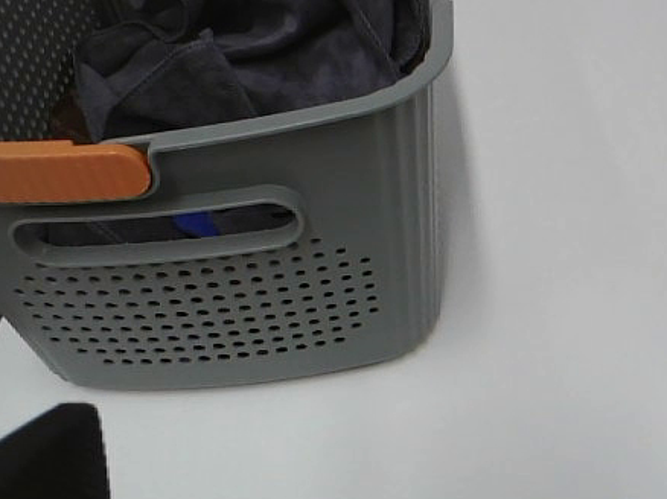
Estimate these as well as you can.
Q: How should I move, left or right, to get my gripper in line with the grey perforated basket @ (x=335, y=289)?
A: Should be left.
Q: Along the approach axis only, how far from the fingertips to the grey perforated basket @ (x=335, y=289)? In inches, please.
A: It's 9.2 inches.
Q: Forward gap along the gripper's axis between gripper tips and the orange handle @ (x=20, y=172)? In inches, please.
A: 6.8 inches along the approach axis.
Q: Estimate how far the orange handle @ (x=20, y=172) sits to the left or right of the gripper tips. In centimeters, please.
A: Looks like 13.9 centimeters to the left.
